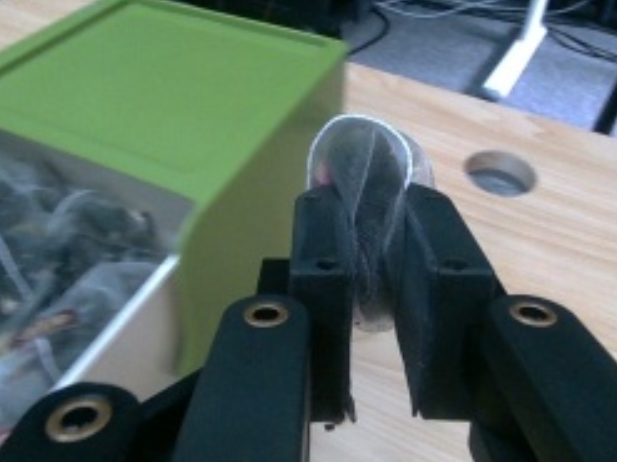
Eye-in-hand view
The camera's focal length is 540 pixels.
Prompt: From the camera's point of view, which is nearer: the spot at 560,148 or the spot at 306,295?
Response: spot at 306,295

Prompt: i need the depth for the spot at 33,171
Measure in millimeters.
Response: 234

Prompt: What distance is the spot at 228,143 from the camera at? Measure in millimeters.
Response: 193

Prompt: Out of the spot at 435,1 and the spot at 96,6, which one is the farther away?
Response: spot at 435,1

